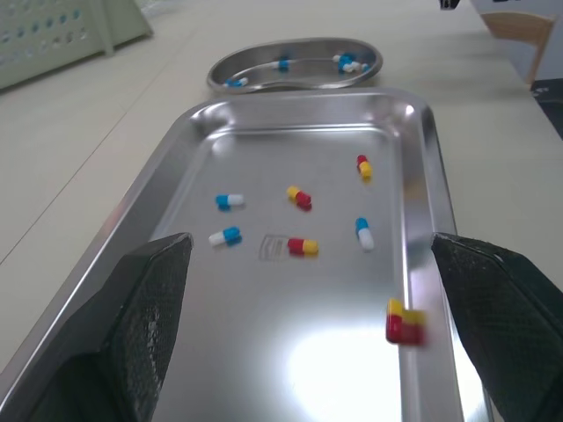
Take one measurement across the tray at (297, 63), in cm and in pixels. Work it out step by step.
Actual size: about 18.5 cm
Edges: (211, 69), (382, 59)
Size in pixels = sqrt((382 - 211)^2 + (69 - 59)^2) = 171 px
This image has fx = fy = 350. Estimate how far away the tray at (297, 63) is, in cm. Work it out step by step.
Distance = focal length * actual size / size in pixels = 350 * 18.5 / 171 = 37.9 cm
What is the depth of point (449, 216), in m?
0.190
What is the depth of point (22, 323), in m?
0.220
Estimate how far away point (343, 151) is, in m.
0.280
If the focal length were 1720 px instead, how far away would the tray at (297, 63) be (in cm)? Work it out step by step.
Distance = focal length * actual size / size in pixels = 1720 * 18.5 / 171 = 186.1 cm
